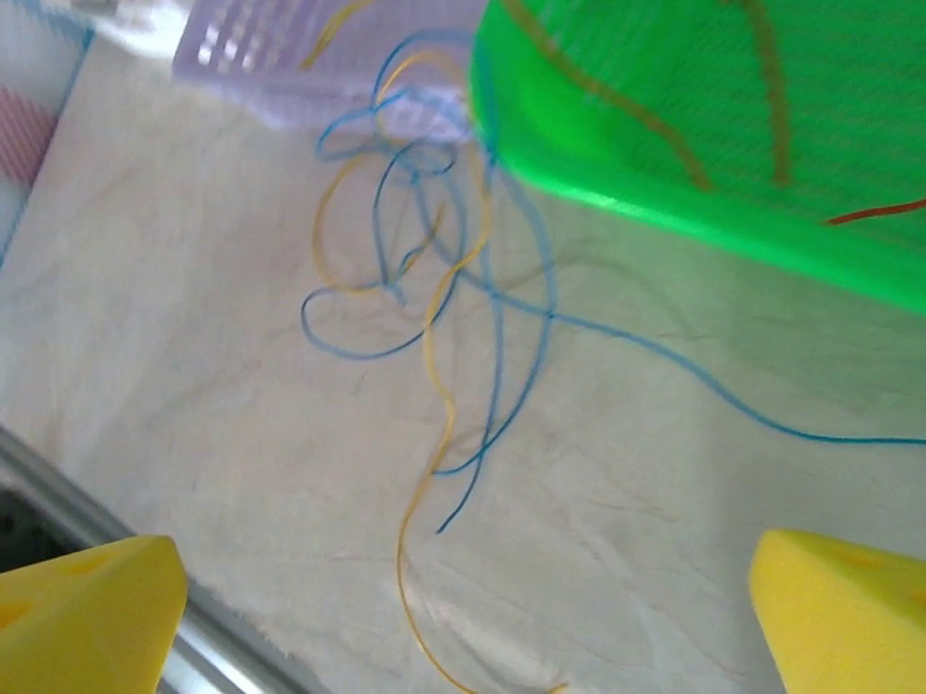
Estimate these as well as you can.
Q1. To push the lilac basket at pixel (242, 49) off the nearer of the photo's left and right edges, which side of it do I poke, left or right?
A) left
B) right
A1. B) right

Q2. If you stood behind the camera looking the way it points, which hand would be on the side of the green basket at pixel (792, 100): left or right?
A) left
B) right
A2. B) right

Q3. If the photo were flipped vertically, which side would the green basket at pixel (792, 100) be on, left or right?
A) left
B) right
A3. B) right

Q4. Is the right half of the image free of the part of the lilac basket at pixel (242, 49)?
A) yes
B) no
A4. A) yes

